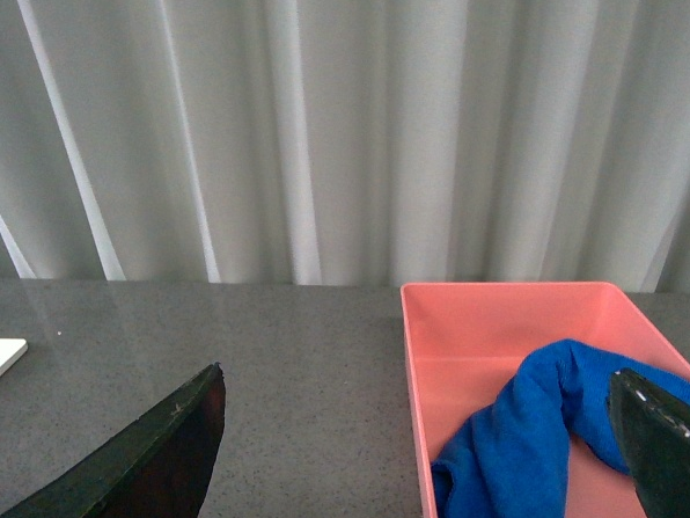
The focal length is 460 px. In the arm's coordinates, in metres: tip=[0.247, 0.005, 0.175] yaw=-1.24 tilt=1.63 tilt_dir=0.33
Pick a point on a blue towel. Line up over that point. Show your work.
Blue towel: pixel (528, 451)
Spot straight below the gripper: below the picture
Offset right in the picture ≈ 0.108 m
Offset up in the picture ≈ 0.175 m
Picture right, in the arm's axes = (cos(yaw), sin(yaw)) = (cos(-1.24), sin(-1.24)) = (0.325, -0.946)
Picture up, in the arm's axes = (-sin(yaw), cos(yaw)) = (0.946, 0.325)
Move = offset right × picture right + offset up × picture up = 0.108 × (0.325, -0.946) + 0.175 × (0.946, 0.325) = (0.201, -0.045) m
Goal = tip + move = (0.247, 0.005) + (0.201, -0.045) = (0.448, -0.040) m
Length of the move = √(0.201² + (-0.045)²) = 0.206 m
Lined up before the move (within 0.02 m)? 0.206 ≥ 0.02, so no
